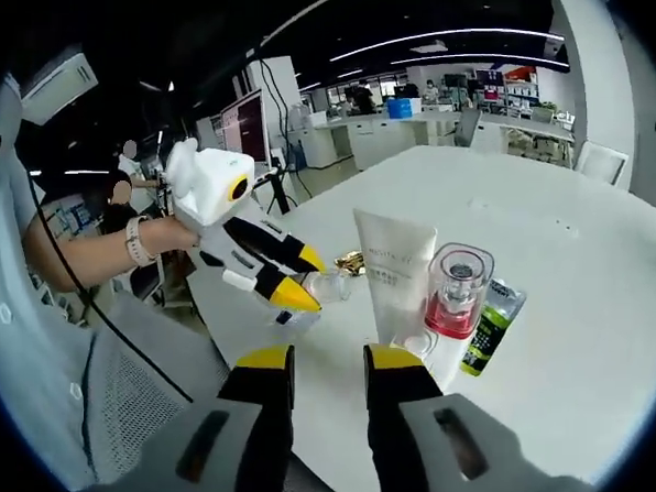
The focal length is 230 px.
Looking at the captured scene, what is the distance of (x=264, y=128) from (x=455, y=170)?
621mm

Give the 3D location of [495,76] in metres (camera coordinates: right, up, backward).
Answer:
(3.253, 3.282, -2.668)

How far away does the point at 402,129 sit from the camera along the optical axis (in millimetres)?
2384

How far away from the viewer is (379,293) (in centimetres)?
17.1

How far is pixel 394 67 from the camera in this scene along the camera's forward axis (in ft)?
13.57

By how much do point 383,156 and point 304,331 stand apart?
289.2 cm

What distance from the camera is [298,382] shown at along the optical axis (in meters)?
0.24

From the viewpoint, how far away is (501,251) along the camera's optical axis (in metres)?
0.33

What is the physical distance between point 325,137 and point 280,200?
3.16 m

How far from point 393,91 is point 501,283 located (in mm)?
5750

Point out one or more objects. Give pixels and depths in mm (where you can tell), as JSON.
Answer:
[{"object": "upright white tube", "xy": [393, 275], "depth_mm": 154}, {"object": "clear bottle", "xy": [331, 285]}]

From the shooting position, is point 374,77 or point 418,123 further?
point 374,77

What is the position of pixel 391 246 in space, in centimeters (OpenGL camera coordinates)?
(4.1, 0.0, -14.6)

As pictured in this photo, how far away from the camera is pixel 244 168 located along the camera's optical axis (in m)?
0.19

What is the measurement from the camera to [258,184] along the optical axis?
59.2cm

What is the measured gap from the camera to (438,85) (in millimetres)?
3941

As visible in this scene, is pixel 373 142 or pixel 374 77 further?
pixel 374 77

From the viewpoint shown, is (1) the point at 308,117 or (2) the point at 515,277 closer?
(2) the point at 515,277
